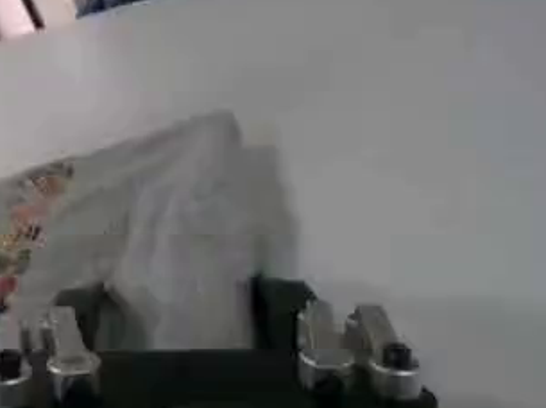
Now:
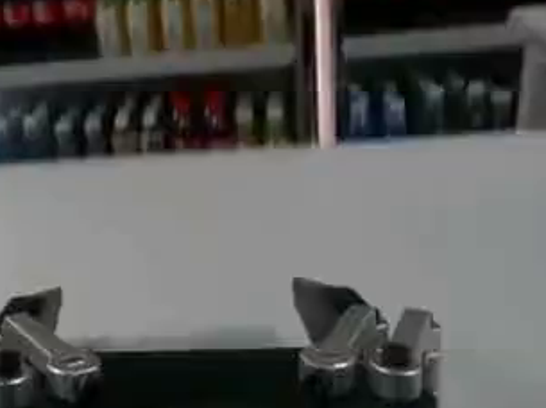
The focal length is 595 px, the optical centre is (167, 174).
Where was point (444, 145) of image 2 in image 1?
out of view
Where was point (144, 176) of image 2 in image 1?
out of view
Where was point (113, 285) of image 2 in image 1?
[362, 81]
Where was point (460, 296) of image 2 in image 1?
out of view
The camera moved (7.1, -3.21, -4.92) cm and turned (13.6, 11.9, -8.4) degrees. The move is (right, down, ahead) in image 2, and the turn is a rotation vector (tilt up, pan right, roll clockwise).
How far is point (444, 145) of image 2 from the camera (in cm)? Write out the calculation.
Match in image 1: out of view, so can't triangulate
Depth by eye ≈ 51.2 cm
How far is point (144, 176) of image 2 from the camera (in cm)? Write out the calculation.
Match in image 1: out of view, so can't triangulate
Depth by eye ≈ 52.8 cm
